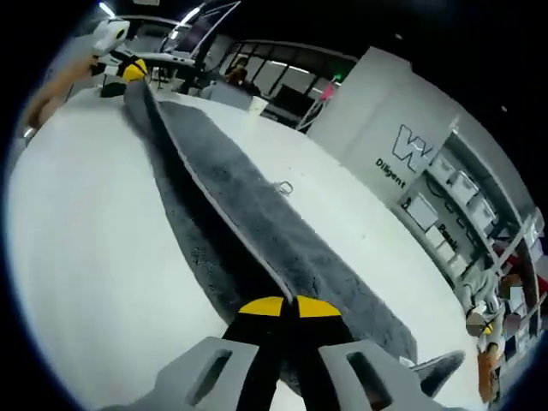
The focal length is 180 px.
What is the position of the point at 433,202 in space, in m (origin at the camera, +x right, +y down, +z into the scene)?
(1.991, -0.140, 1.803)

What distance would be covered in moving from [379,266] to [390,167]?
2.365 meters

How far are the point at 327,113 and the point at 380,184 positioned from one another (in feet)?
4.314

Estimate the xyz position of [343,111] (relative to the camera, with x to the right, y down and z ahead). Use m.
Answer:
(0.877, -1.488, 2.260)

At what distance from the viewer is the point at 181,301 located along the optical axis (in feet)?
0.335

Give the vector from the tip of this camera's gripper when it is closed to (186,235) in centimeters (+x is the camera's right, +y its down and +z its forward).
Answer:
(-9.8, -3.6, 1.6)

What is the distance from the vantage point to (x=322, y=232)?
278 millimetres

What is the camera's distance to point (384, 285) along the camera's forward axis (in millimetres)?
261

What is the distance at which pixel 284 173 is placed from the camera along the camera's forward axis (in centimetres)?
37.6

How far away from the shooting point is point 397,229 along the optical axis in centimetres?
61.9

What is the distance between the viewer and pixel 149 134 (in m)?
0.209

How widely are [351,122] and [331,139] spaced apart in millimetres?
416

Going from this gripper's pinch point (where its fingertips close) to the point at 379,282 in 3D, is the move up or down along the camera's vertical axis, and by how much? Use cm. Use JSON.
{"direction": "down", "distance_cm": 6.2}

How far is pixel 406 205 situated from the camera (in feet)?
5.931

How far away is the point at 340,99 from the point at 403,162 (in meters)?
1.291

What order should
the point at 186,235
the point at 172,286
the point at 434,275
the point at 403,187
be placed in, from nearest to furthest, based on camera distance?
the point at 172,286 < the point at 186,235 < the point at 434,275 < the point at 403,187

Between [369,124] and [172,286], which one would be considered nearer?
[172,286]

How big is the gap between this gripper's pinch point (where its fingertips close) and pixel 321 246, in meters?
0.124

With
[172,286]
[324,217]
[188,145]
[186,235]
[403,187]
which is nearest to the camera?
[172,286]

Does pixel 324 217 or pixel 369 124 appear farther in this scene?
pixel 369 124

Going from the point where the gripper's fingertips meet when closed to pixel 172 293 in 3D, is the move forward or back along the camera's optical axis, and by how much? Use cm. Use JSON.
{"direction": "back", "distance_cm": 2.5}

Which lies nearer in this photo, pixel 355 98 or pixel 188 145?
pixel 188 145

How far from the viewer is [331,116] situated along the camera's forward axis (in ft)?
7.807

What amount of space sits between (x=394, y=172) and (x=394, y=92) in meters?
1.223

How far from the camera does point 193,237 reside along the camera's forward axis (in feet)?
0.469

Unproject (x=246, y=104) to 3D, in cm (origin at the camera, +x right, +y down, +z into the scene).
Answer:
(-43.9, -126.4, 179.6)

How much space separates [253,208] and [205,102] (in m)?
0.588
